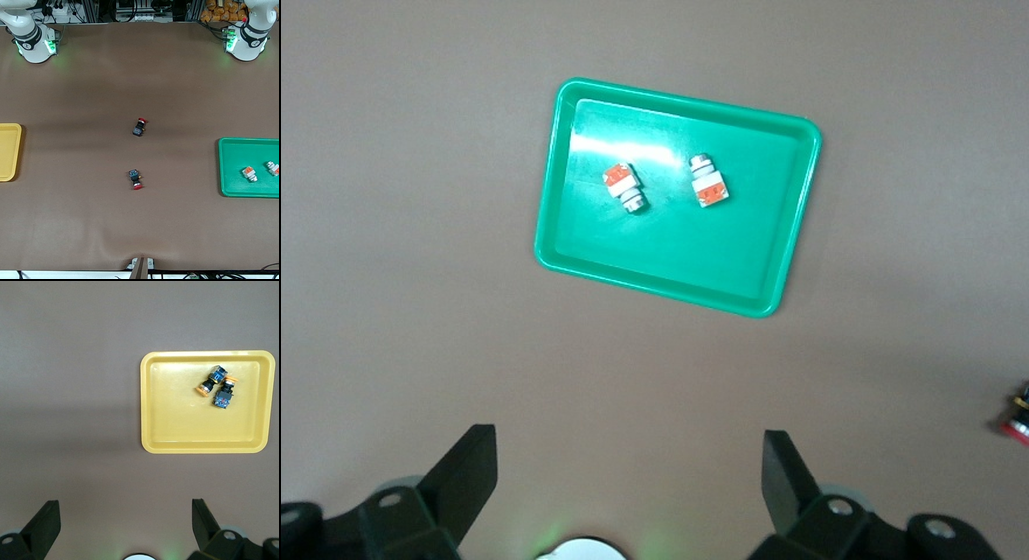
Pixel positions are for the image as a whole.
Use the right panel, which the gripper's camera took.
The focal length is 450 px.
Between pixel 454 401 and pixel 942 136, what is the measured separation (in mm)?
780

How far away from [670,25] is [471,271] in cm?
43.6

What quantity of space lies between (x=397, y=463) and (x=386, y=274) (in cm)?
32.4

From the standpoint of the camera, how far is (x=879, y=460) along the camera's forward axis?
62.7 cm

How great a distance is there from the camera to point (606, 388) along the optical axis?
0.670 metres

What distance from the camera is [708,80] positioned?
0.572m

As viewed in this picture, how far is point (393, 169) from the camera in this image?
2.160ft

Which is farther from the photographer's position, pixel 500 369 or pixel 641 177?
pixel 500 369

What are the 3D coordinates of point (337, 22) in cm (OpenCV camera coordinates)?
(-45.0, -36.8, 63.2)

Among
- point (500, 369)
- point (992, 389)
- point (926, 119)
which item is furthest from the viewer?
point (500, 369)

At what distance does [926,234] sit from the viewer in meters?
0.564

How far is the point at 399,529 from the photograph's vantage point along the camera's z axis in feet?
0.303

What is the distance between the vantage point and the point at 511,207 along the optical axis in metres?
0.642

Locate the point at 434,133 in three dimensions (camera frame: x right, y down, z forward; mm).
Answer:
(-318, -216, 639)

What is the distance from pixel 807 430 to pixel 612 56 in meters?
0.571

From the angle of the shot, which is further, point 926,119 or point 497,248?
point 497,248

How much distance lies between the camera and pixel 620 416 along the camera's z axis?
675mm

